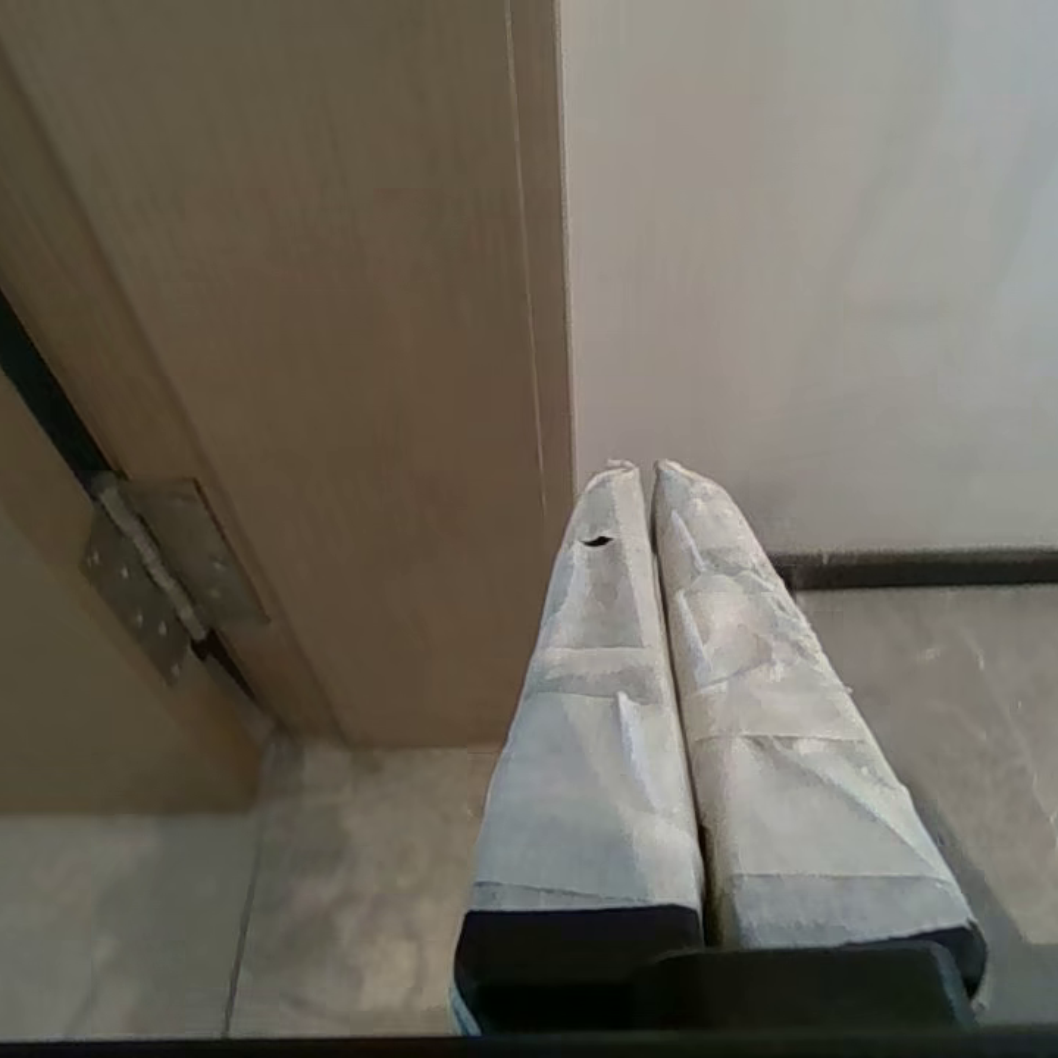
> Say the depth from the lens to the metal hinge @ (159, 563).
~58.8 centimeters.
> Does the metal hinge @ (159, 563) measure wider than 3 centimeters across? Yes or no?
Yes.
